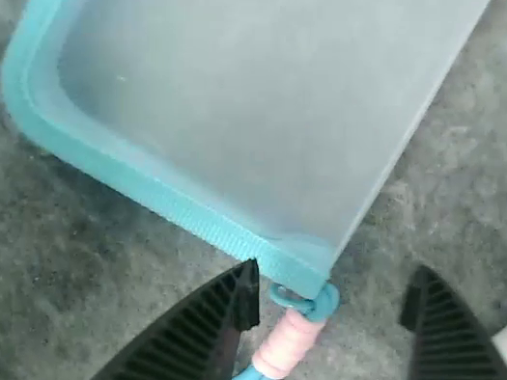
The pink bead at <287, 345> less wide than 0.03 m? yes
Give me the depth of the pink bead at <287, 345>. 16.6 cm
